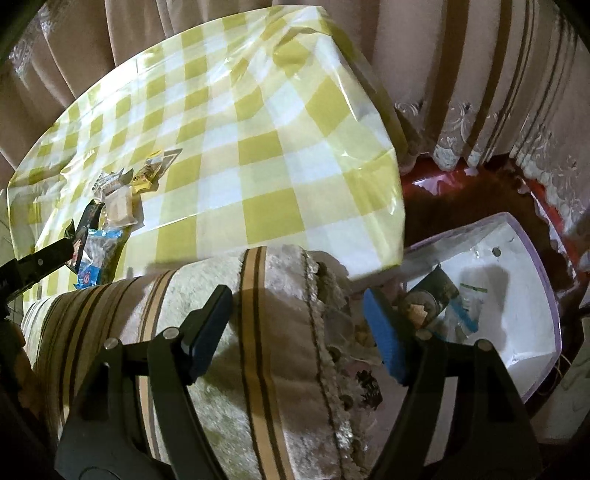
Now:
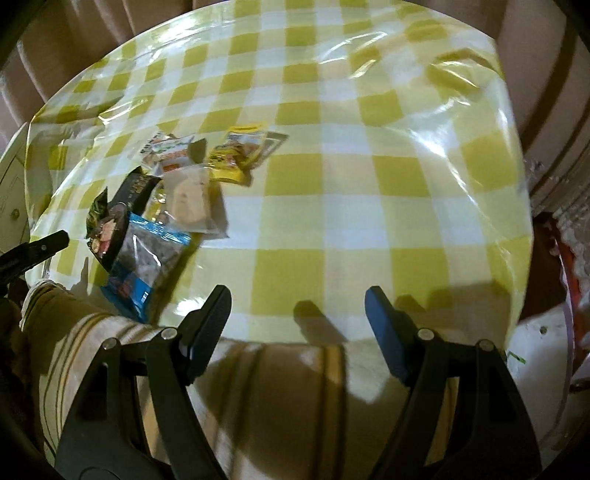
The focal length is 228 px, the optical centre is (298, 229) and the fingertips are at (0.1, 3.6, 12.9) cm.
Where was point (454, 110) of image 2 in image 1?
[296, 80]
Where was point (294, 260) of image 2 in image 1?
[179, 226]
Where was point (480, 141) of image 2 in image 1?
[317, 93]
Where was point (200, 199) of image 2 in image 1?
[125, 205]
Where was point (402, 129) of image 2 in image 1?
[265, 113]
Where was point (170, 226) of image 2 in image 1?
[109, 227]
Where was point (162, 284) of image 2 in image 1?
[107, 266]
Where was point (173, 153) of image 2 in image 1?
[110, 183]
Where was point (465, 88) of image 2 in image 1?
[301, 58]
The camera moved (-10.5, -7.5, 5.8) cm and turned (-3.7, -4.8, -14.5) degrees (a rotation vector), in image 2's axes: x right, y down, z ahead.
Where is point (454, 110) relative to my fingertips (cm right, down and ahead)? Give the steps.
Same point in image 1: (296, 80)
Lens distortion: too large to triangulate
Estimated depth ≈ 18.5 cm
Right of the camera ≈ 17.4 cm
Down from the camera ≈ -13.3 cm
Offset = (right, down, depth) − fingertips = (17.4, -13.3, 18.5) − (0.1, 3.6, 12.9) = (17.3, -16.9, 5.6) cm
Would closing now pinch that exact spot? no
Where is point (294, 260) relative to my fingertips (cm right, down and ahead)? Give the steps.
Same point in image 1: (179, 226)
Lens distortion: too large to triangulate
Estimated depth ≈ 18.4 cm
Right of the camera = (x − centre x) × depth ÷ focal length = (294 − 298) × 18.4 ÷ 228 = -0.3 cm
Down from the camera = (y − centre y) × depth ÷ focal length = (260 − 229) × 18.4 ÷ 228 = 2.5 cm
Offset = (right, down, depth) − fingertips = (-0.3, 2.5, 18.4) − (0.1, 3.6, 12.9) = (-0.4, -1.1, 5.5) cm
Would closing now pinch that exact spot? no
